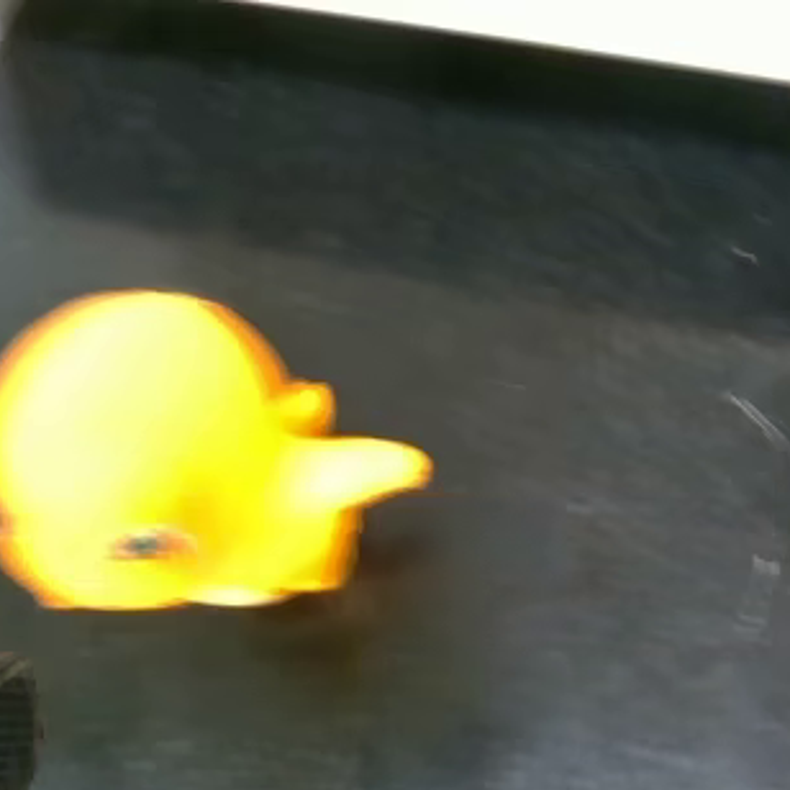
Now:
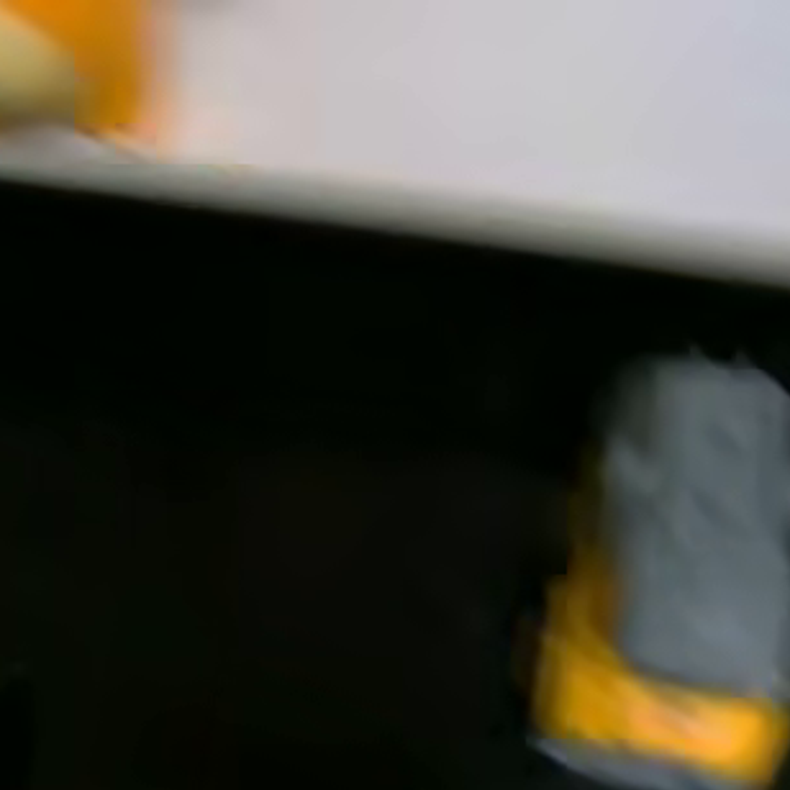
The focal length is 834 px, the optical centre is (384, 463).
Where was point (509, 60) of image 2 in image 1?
out of view
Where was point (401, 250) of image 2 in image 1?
[709, 117]
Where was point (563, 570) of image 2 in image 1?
out of view
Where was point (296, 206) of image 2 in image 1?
[690, 54]
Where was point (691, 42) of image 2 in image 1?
out of view
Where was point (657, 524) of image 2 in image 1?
out of view
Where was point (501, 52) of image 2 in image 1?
out of view
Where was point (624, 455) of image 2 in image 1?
out of view
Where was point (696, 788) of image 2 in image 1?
out of view
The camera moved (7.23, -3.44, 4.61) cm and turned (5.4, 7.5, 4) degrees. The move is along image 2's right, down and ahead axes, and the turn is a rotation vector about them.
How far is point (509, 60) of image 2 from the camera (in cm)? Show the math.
Same point in image 1: out of view, so can't triangulate
Depth by eye ~ 22.7 cm
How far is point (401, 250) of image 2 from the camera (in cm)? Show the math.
Same point in image 1: (709, 117)
Lens distortion: small
Corrected for the turn = (709, 117) rotated by (-5.4, -7.5, -4) degrees = (560, 201)
Disparity in x = 560 - 401 = 159 px
Pixels from centre = 560 - 384 = 176 px
Depth = (focal length * move right - pixels from centre * move ahead) / disparity = (834 * 7.23 - 176 * 4.61) / 159 = (6029.82 - 811.36) / 159 = 5218.46 / 159 = 32.8 cm
